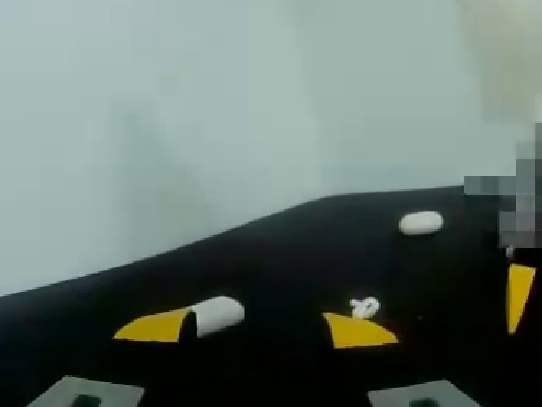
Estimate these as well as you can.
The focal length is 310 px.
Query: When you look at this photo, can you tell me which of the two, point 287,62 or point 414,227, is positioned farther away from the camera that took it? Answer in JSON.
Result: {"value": "point 287,62"}
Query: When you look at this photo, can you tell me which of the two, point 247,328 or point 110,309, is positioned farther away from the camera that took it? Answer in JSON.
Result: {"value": "point 110,309"}
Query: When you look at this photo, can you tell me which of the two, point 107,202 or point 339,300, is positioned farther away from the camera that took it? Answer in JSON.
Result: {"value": "point 107,202"}
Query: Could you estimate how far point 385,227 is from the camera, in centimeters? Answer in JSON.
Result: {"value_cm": 46.9}
